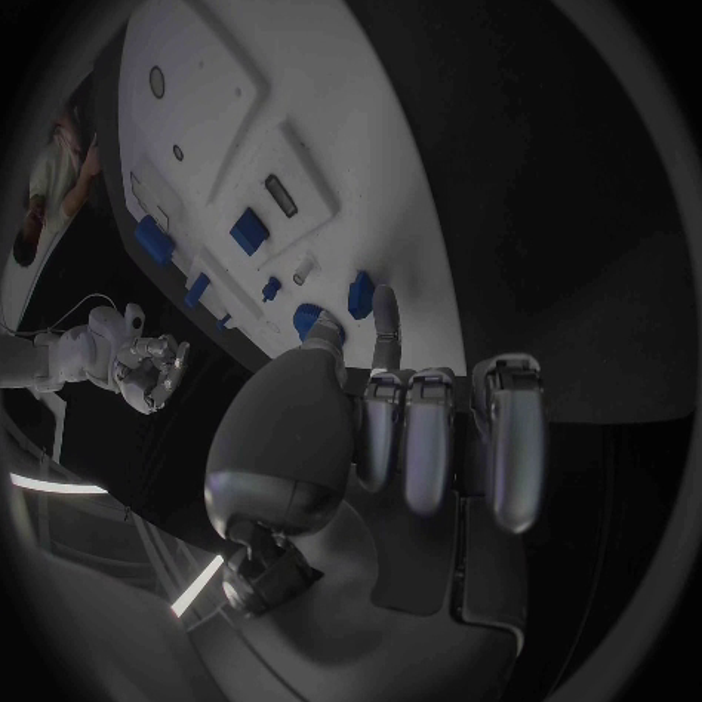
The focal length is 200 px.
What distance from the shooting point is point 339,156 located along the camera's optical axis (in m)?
0.08

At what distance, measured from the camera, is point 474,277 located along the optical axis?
0.359 ft

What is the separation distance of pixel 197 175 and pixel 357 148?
0.413 ft

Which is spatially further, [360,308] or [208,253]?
[208,253]

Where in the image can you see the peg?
(307, 322)

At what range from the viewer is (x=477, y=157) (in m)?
0.06

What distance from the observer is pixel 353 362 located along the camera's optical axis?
0.833ft

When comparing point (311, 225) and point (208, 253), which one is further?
point (208, 253)

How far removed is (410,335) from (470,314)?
53mm

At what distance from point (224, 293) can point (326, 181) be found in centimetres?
20.6

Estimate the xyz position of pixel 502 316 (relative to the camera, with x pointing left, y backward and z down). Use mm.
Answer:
(-109, -118, -20)

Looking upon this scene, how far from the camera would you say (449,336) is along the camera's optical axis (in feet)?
0.49

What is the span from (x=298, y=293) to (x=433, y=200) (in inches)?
5.64

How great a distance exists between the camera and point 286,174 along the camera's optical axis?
0.09 m

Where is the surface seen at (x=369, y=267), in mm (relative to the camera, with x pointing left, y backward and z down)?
(-13, -133, -46)

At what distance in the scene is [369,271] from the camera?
136 mm

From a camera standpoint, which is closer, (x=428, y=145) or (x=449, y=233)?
(x=428, y=145)

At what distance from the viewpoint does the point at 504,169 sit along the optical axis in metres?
0.06
